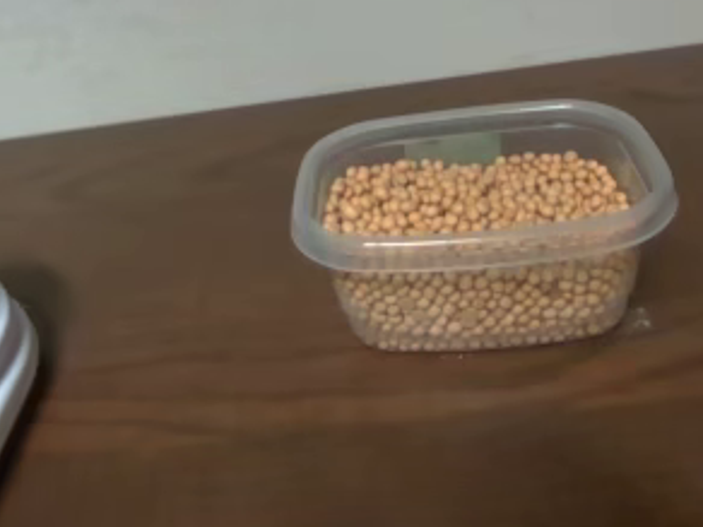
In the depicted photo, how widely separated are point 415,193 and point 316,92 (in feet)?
0.907

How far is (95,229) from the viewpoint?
0.498 m

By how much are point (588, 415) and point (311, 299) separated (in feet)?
0.487

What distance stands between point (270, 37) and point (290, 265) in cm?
23.4

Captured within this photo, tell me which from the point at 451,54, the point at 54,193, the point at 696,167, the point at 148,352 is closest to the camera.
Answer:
the point at 148,352

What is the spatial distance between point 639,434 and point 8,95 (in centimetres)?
52.8

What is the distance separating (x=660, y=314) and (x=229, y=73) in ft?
1.242

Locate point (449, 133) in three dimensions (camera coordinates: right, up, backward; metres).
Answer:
(0.049, 0.066, -0.391)

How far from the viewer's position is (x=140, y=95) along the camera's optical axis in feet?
2.000

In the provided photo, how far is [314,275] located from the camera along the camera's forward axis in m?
0.422

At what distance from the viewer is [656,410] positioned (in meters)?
0.315

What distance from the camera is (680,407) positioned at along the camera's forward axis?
1.031ft

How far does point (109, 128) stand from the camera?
629 mm

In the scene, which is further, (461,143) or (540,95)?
(540,95)

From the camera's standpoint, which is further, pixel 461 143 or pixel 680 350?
pixel 461 143

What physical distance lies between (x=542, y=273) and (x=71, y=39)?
43.3cm

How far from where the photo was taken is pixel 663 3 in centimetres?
57.4

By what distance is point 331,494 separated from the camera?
1.002ft

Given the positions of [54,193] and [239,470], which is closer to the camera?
[239,470]

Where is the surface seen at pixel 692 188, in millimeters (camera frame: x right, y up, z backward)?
(187, 42, -435)

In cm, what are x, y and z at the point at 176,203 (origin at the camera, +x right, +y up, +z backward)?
(-11.5, 4.0, -51.1)

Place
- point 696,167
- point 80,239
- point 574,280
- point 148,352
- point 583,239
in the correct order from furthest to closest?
point 80,239, point 696,167, point 148,352, point 574,280, point 583,239

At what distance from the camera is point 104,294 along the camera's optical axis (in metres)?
0.437
